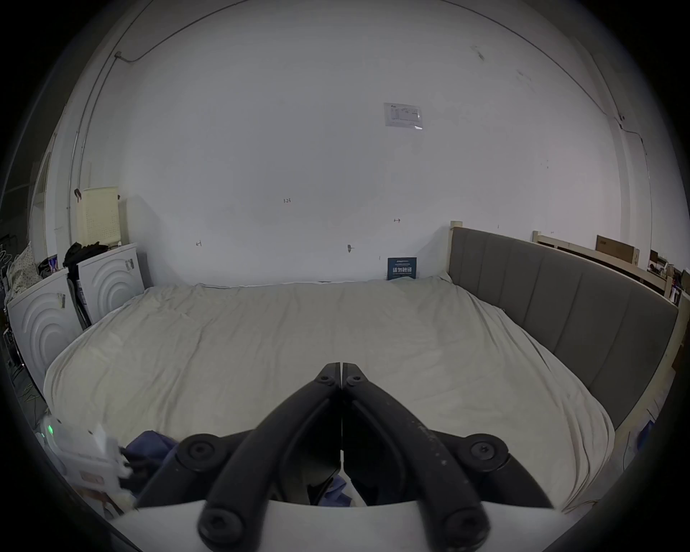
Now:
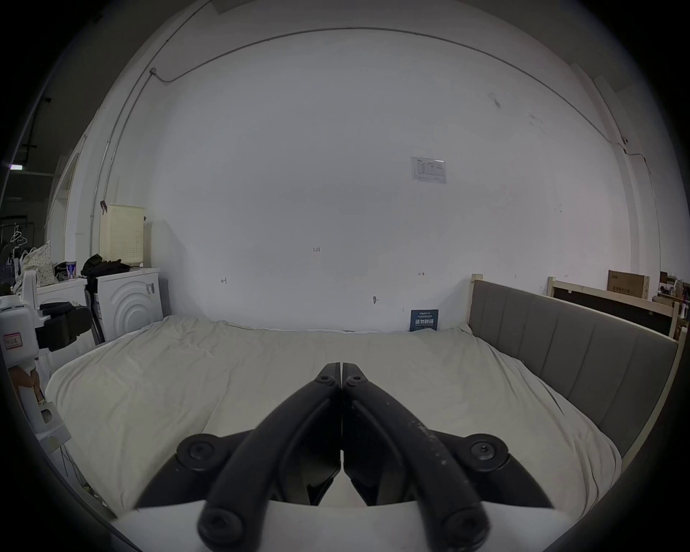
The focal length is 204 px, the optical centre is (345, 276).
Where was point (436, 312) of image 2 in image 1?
[414, 260]
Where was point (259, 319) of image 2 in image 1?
[235, 277]
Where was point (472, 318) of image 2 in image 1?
[451, 266]
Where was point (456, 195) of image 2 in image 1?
[432, 141]
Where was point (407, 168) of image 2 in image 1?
[379, 114]
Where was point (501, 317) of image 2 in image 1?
[481, 263]
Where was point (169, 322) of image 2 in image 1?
[149, 294]
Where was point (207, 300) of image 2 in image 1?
[184, 266]
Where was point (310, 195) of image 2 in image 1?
[278, 146]
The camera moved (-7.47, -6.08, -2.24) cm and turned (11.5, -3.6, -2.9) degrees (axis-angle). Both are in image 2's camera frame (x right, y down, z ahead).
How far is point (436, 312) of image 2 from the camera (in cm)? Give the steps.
Match in image 1: (414, 260)
Lens distortion: small
Without the rotation = (414, 260) rotated by (-11.5, 3.6, 2.9) degrees = (429, 305)
Disparity in x = 429 − 436 = -7 px, too small to triangulate
Depth ≈ 116.2 cm
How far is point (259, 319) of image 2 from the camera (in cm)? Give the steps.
Match in image 1: (235, 277)
Lens distortion: too large to triangulate
Depth ≈ 121.6 cm
